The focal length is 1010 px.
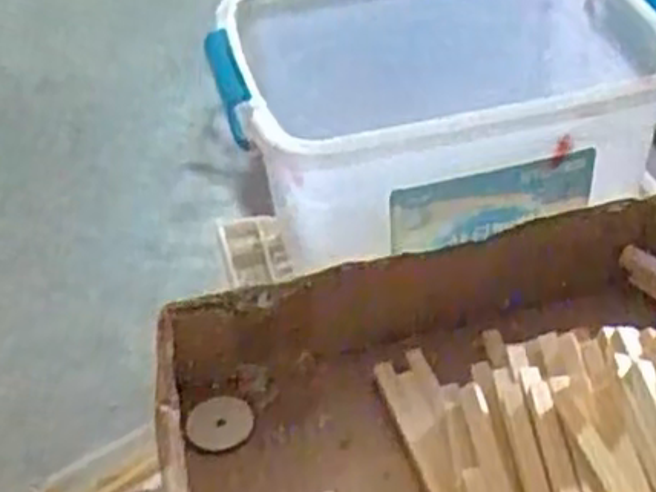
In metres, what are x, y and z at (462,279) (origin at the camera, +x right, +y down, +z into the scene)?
(0.082, 0.021, 0.620)

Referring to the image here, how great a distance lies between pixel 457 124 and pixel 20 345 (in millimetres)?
1211

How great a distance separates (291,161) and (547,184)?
16.4cm

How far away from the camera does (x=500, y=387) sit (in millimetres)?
552

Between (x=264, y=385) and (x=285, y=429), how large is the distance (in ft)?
0.105

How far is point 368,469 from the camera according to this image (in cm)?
56.4

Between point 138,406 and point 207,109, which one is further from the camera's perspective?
point 207,109

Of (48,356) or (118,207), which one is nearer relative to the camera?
(48,356)

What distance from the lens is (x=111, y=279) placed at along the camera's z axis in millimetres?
1600

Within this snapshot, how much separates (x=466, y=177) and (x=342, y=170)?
82 mm

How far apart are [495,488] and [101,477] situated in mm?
734

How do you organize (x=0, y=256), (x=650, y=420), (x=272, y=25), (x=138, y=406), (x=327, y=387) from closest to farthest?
1. (x=650, y=420)
2. (x=327, y=387)
3. (x=272, y=25)
4. (x=138, y=406)
5. (x=0, y=256)

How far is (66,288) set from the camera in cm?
163.5

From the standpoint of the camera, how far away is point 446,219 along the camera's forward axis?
60.1 centimetres

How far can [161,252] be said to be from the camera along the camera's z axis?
159.2cm

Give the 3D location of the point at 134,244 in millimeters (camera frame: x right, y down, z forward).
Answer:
(-306, -3, 1653)

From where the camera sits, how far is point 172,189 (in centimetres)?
178.6

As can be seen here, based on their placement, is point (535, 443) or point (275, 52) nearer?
point (535, 443)

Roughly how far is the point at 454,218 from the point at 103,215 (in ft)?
4.063

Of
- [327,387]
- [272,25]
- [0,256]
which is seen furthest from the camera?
[0,256]

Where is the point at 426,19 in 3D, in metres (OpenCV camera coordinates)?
(0.069, -0.160, 0.707)

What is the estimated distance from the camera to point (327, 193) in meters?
0.568

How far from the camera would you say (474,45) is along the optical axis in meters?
0.729
